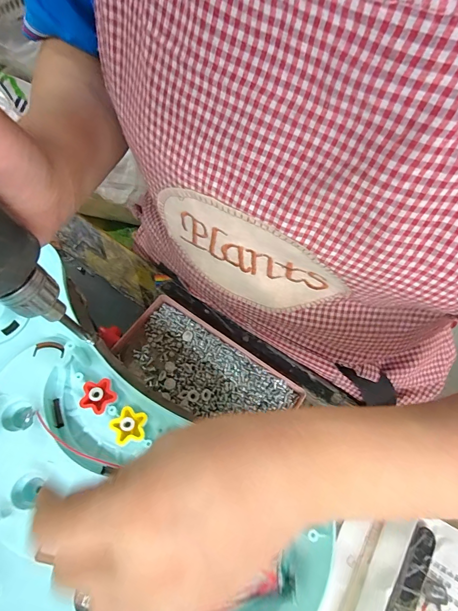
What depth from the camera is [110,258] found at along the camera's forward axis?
1.176 ft

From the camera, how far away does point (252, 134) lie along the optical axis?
0.483 feet

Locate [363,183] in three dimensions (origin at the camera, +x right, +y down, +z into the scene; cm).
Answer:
(5.2, -4.7, 13.3)

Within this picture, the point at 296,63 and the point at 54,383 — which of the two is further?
the point at 54,383

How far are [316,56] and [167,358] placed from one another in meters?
0.248

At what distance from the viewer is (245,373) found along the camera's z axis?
0.980ft

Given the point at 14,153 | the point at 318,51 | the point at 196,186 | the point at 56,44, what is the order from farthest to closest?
the point at 56,44 > the point at 196,186 > the point at 14,153 > the point at 318,51

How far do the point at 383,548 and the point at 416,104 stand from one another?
0.252 metres

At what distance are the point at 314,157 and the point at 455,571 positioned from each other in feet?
0.965

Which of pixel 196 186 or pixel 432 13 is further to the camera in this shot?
pixel 196 186

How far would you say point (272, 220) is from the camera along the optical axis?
0.163 meters

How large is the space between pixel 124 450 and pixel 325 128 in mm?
238

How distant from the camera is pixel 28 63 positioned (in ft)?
3.053

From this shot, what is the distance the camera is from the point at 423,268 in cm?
14.9

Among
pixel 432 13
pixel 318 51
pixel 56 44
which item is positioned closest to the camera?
pixel 432 13

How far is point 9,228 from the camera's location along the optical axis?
0.148 metres

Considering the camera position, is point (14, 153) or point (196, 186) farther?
point (196, 186)

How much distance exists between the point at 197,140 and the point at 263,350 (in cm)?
20.4

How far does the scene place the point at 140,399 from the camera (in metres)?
0.268

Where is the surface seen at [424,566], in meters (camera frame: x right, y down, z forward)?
(0.138, 0.184, 0.241)

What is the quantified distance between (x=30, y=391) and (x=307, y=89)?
255 mm

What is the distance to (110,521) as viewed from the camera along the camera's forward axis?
4.84 inches

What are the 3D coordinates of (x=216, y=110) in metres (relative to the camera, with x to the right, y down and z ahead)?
(-0.005, -0.086, 0.150)
